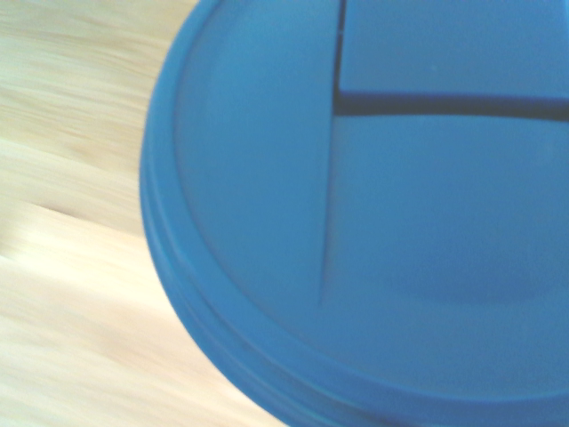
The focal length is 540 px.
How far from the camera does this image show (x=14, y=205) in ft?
1.579

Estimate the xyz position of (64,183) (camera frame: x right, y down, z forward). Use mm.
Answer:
(-199, -22, 489)

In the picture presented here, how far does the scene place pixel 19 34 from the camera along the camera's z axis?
21.26 inches

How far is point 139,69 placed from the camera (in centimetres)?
53.0

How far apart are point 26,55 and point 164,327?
303 mm

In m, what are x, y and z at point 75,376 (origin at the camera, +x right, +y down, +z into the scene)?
(-0.168, 0.135, 0.435)

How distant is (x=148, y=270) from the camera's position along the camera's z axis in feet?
1.524

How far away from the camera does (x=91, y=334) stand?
1.463ft

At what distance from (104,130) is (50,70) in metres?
0.086

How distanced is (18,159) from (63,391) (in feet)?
0.694

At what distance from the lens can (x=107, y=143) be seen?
1.651 feet

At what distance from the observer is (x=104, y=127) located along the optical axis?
1.669ft

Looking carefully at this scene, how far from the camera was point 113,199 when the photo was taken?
48.5 centimetres

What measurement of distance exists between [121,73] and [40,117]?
8.6cm

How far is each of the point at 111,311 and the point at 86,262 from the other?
0.048 metres

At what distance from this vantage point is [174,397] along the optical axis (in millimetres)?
431

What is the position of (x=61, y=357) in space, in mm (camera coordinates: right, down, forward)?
(-181, 120, 439)

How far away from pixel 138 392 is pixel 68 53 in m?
0.330
